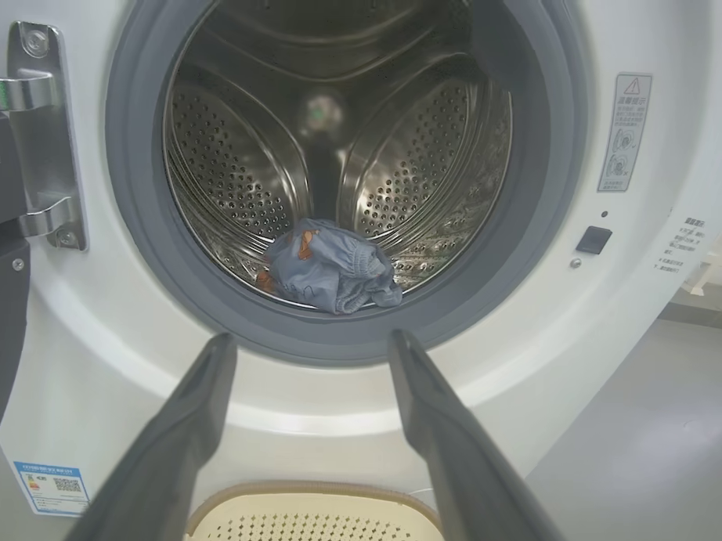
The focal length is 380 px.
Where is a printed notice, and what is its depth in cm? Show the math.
Pixel: (630, 83)
Opposite edges: (615, 191), (635, 73)
Size in the image = √((635 - 615)² + (191 - 73)²) = 120 px
Physical size ≈ 7.8 cm
Depth = focal length × physical size / size in the image = 380 × 7.8 / 120 = 24.7 cm
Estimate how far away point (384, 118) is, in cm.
51.7
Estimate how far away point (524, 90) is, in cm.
24.5
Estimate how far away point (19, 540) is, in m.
0.413
